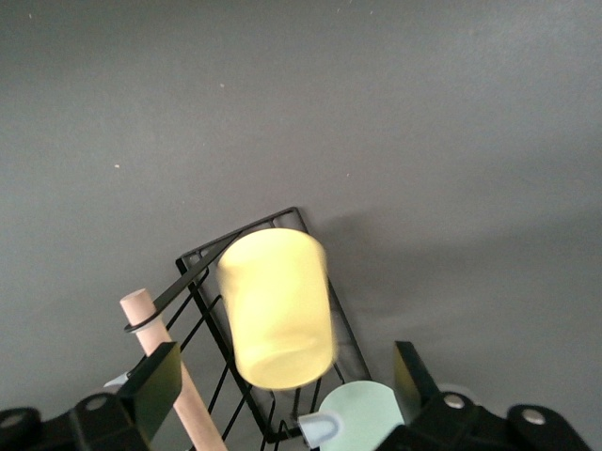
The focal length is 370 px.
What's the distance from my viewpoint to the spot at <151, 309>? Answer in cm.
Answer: 19.1 cm
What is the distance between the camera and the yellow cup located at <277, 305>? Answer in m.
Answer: 0.214 m
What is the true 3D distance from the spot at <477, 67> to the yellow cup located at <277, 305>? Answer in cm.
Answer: 25.8 cm
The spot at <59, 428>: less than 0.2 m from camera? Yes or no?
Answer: Yes
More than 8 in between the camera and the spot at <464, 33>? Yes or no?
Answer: Yes
